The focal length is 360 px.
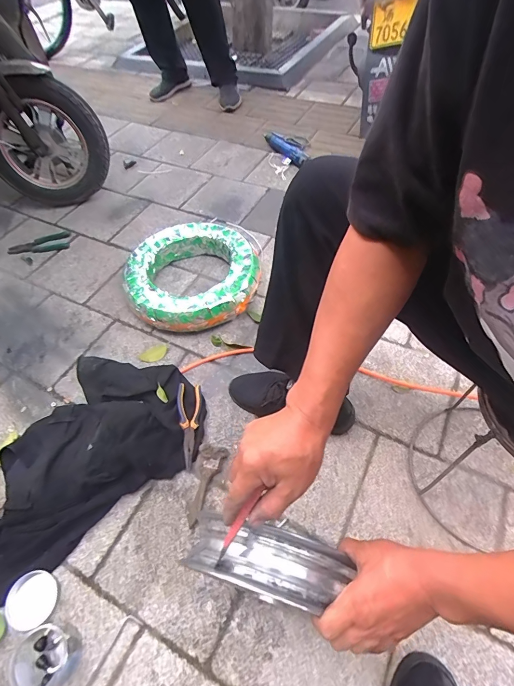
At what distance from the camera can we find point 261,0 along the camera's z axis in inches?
85.24

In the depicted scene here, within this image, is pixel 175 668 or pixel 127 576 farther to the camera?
pixel 127 576

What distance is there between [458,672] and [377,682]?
0.411 feet

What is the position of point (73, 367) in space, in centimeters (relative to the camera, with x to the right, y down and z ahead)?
(-47.1, 6.2, 92.3)

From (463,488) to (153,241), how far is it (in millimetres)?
977

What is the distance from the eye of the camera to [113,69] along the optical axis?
206.5 centimetres

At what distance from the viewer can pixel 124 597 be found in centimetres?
63.1

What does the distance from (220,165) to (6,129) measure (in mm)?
711

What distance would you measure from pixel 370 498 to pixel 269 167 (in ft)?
4.04

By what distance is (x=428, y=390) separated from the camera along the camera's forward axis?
829 mm

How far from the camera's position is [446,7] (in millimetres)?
217

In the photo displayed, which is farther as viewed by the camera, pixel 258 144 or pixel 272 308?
pixel 258 144

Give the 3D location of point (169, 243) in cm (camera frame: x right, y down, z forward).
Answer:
(-25.9, -29.2, 105.9)

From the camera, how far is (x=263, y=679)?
55.9 centimetres

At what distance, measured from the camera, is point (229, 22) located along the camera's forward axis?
2.04 m

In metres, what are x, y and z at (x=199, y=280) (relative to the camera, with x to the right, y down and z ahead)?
(-0.172, -0.186, 1.073)

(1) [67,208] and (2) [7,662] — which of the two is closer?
(2) [7,662]

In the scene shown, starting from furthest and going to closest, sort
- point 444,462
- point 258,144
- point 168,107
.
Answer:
point 168,107
point 258,144
point 444,462

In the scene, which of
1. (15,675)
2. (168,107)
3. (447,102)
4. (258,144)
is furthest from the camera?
(168,107)

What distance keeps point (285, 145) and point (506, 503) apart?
1.42 m

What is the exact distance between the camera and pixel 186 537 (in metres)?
0.69

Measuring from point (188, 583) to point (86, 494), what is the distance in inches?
9.89

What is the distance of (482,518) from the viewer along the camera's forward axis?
0.67 m
